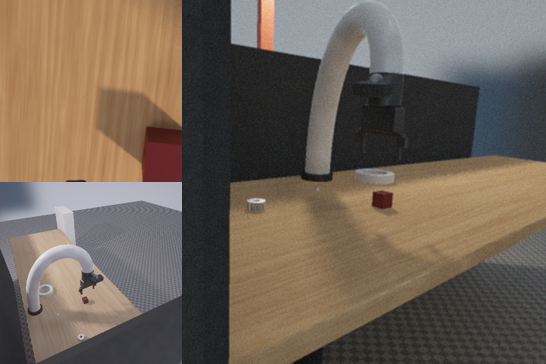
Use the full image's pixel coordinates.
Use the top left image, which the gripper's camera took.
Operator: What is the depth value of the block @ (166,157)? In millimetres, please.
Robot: 208
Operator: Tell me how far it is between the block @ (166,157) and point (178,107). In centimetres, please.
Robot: 4.4
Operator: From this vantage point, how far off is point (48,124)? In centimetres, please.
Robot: 24.9
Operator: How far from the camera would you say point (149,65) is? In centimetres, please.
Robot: 22.8
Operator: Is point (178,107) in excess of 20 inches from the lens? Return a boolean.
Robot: False
